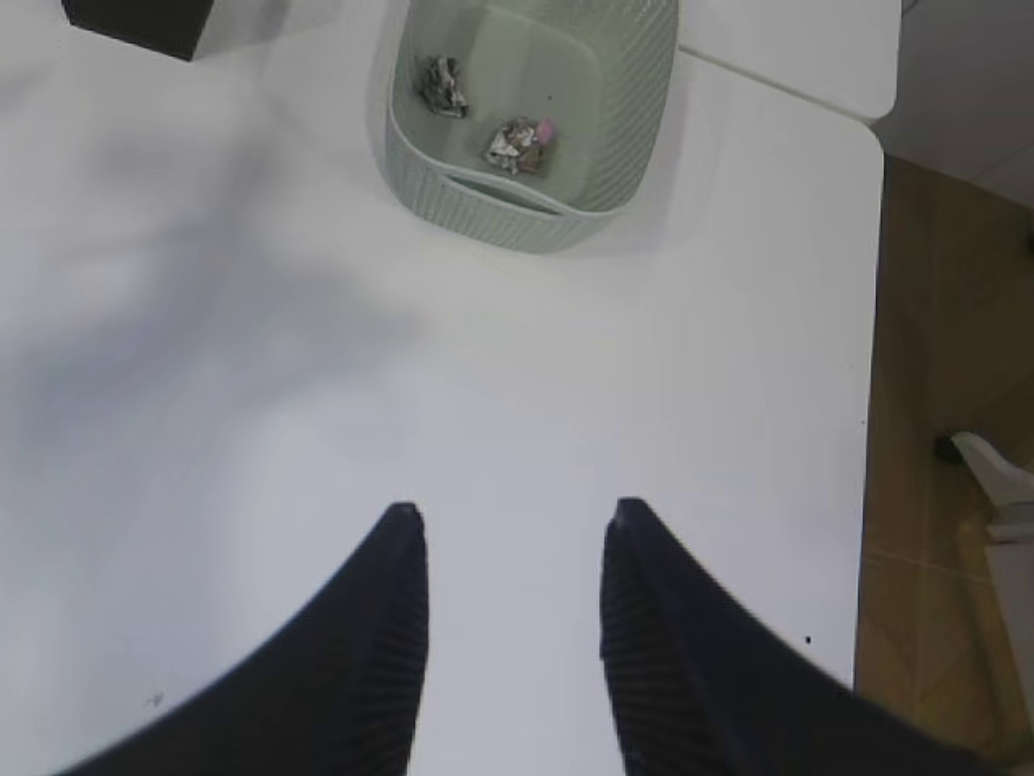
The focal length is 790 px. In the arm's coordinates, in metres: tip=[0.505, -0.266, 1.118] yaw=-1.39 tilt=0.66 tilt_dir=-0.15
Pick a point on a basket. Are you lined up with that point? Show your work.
Basket: at (487, 209)
Going straight down, the gripper lands at: (353, 518)
Error right in the picture ≈ 0.064 m
Error up in the picture ≈ 0.169 m
Picture right, in the arm's axes = (cos(yaw), sin(yaw)) = (cos(-1.39), sin(-1.39)) = (0.180, -0.984)
Picture up, in the arm's axes = (-sin(yaw), cos(yaw)) = (0.984, 0.180)
Move = error right × picture right + error up × picture up = 0.064 × (0.180, -0.984) + 0.169 × (0.984, 0.180) = (0.178, -0.033) m
Target = tip + move = (0.505, -0.266) + (0.178, -0.033) = (0.683, -0.299) m
Length of the move = √(0.178² + (-0.033)²) = 0.181 m
Lined up (within 0.02 m)? 0.181 ≥ 0.02, so no
